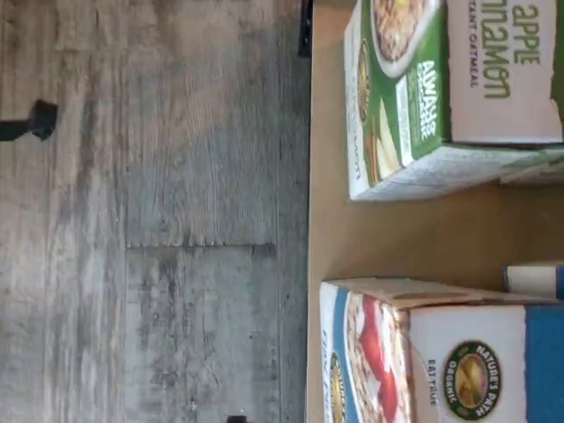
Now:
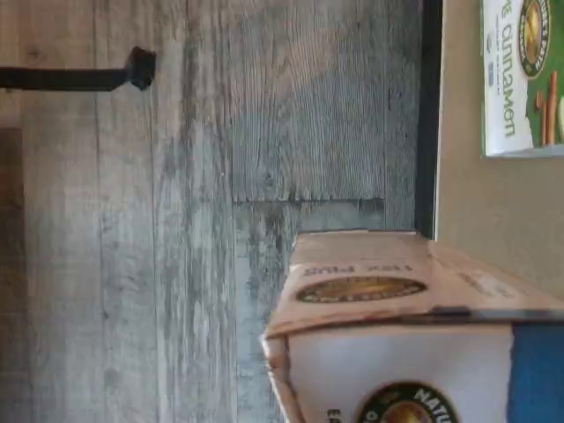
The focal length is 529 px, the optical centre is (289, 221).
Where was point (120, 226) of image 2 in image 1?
[12, 271]
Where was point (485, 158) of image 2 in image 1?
[350, 201]
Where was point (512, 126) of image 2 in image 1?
[358, 169]
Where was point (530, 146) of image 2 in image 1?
[367, 186]
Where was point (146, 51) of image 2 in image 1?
[49, 103]
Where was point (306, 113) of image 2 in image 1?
[201, 162]
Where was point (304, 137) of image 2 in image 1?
[199, 184]
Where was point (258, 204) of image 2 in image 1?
[152, 249]
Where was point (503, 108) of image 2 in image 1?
[354, 153]
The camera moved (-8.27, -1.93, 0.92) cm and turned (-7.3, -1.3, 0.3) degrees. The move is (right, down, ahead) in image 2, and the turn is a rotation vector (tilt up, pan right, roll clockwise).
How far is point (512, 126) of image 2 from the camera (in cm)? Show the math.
Same point in image 1: (358, 169)
Lens distortion: small
With the camera's turn undone = (358, 169) rotated by (7.3, 1.3, -0.3) degrees = (371, 99)
Parallax in x = 371 - 512 = -141 px
Pixels from centre = 371 - 289 = 82 px
Depth = (focal length · move right - pixels from centre · move ahead) / parallax = (529 · (-8.27) - 82 · 0.92) / (-141) = (-4374.83 - 75.44) / (-141) = -4450.27 / (-141) = 31.6 cm
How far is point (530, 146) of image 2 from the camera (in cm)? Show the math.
Same point in image 1: (367, 186)
Lens distortion: small
With the camera's turn undone = (367, 186) rotated by (7.3, 1.3, -0.3) degrees = (380, 117)
Parallax in x = 380 - 530 = -150 px
Pixels from centre = 380 - 289 = 91 px
Depth = (focal length · move right - pixels from centre · move ahead) / parallax = (529 · (-8.27) - 91 · 0.92) / (-150) = (-4374.83 - 83.72) / (-150) = -4458.55 / (-150) = 29.7 cm
